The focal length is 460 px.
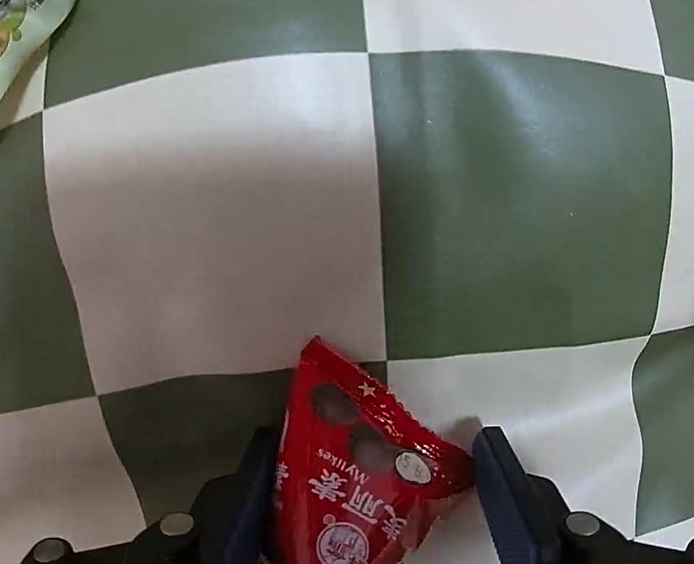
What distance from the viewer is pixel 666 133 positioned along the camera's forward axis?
0.096 meters

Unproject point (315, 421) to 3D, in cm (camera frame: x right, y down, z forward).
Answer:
(-0.7, 2.9, 9.2)

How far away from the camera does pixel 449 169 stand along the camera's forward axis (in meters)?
0.098

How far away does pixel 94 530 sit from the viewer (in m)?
0.110

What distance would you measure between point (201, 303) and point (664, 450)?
0.143 meters

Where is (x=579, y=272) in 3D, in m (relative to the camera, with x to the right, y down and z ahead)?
(0.058, -0.003, 0.103)

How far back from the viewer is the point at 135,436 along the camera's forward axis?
110 millimetres

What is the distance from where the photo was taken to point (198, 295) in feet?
0.340

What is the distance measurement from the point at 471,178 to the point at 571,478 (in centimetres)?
8.8

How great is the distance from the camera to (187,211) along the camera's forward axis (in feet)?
0.326

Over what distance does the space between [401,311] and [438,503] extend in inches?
1.81

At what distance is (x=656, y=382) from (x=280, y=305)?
11.0cm

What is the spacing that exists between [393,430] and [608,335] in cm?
6.4

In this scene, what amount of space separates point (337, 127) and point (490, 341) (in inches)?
2.44

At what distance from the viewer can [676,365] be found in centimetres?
10.9

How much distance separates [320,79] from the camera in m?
0.097

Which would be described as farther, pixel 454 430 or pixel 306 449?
pixel 454 430

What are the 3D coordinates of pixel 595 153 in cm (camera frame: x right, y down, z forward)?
(6.0, -3.3, 9.7)

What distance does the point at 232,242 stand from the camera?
0.101 metres
